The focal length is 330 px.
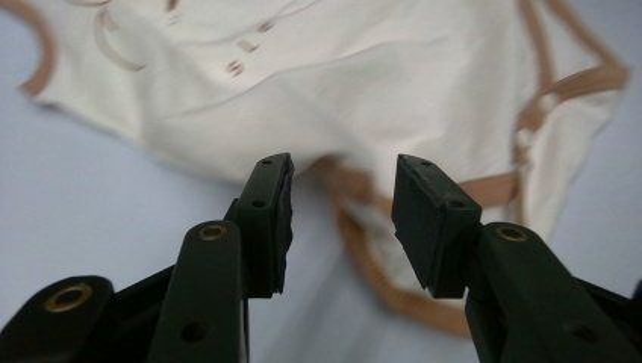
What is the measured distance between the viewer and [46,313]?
5.4cm

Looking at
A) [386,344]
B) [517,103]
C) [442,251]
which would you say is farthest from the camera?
[517,103]

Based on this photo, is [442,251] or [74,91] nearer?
[442,251]

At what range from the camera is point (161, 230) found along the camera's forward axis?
0.15m

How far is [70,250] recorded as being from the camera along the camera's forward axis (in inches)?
5.96

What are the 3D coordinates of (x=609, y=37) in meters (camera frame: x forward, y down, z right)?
(0.189, -0.084, 0.167)

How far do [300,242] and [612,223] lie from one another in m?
0.14

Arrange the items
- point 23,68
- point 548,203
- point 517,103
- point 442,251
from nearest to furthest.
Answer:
1. point 442,251
2. point 548,203
3. point 517,103
4. point 23,68

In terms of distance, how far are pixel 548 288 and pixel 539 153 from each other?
12.8 centimetres

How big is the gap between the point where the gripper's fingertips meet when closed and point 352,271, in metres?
0.05

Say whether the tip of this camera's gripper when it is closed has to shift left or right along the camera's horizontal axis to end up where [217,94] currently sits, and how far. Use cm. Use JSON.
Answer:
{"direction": "left", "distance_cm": 6.8}

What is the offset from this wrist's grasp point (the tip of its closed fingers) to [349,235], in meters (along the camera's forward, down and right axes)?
(0.033, 0.022, 0.002)

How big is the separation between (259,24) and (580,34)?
7.49 inches

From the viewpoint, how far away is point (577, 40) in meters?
0.19

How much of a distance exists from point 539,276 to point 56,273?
184 mm

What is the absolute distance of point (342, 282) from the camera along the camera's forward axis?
140 millimetres

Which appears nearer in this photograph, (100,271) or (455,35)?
(100,271)

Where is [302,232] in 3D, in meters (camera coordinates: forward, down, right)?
(0.150, 0.023, -0.009)

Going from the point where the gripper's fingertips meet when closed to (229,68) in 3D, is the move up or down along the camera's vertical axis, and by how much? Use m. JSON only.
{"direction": "up", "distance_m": 0.067}

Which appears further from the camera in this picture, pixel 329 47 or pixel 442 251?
pixel 329 47

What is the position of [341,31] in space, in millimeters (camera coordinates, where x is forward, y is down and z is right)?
(197, -91, 12)

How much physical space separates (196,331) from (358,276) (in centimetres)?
9.8

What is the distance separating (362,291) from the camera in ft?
0.45

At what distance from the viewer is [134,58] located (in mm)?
197

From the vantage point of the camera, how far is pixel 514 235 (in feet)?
0.24

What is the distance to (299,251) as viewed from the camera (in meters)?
0.15

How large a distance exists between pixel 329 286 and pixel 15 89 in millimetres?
213
